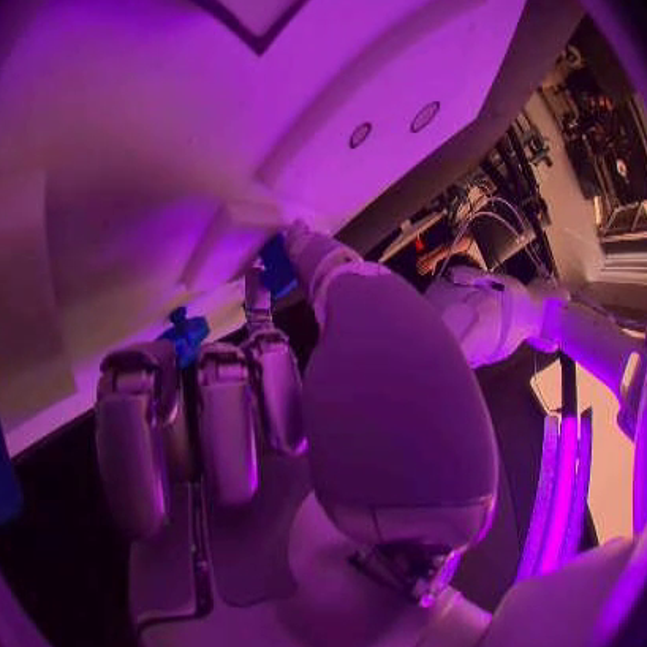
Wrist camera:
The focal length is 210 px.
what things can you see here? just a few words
robot hand, blue objects, pale panel, cables, light strip
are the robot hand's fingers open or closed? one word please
open
quick q: the point at 144,212 farther from cam than the point at 252,268? Yes or no?
No.
What's the depth to the point at 219,208? Answer in a sentence.
The camera is separated from the point at 219,208 by 7.9 cm.
What is the depth value of the point at 141,151? Answer in a sentence.
The image puts the point at 141,151 at a depth of 3.7 cm.
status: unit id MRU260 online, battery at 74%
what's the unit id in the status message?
the unit id is MRU260.
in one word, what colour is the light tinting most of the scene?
purple
Estimate the real-world distance between the point at 141,151 and the point at 317,154. Answer in a sentence.
The 3D distance between the point at 141,151 and the point at 317,154 comes to 6.9 cm.
